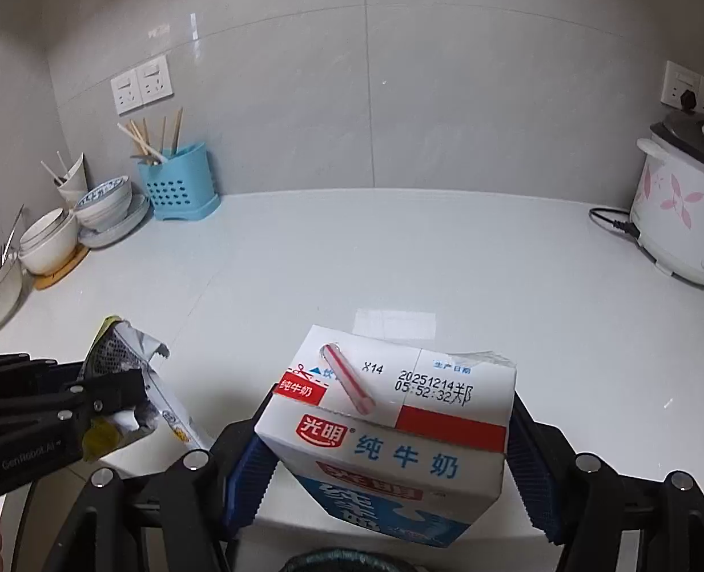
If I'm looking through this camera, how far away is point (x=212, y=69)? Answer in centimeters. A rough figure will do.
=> 51 cm, roughly.
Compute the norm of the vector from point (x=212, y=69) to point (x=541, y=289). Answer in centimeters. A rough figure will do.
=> Looks like 64 cm.
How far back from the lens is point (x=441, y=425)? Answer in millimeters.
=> Approximately 78 mm.
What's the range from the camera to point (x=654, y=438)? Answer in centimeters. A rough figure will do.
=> Its depth is about 22 cm.
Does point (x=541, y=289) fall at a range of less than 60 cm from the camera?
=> yes
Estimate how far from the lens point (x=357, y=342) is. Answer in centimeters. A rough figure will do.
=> 10 cm, roughly.
